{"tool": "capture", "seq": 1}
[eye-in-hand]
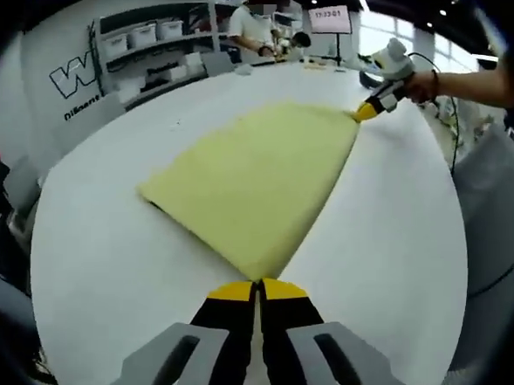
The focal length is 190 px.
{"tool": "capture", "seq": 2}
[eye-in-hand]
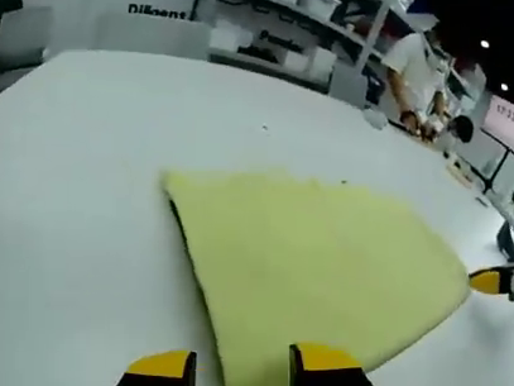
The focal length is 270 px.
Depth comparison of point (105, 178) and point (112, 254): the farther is point (105, 178).
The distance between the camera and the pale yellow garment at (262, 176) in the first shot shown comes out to 21.5 centimetres.
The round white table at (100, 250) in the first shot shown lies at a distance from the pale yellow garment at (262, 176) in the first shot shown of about 22.3 centimetres.
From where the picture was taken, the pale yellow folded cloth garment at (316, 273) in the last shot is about 19.9 centimetres away.
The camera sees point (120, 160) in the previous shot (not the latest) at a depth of 30.8 centimetres.
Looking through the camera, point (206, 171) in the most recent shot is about 27.3 centimetres away.
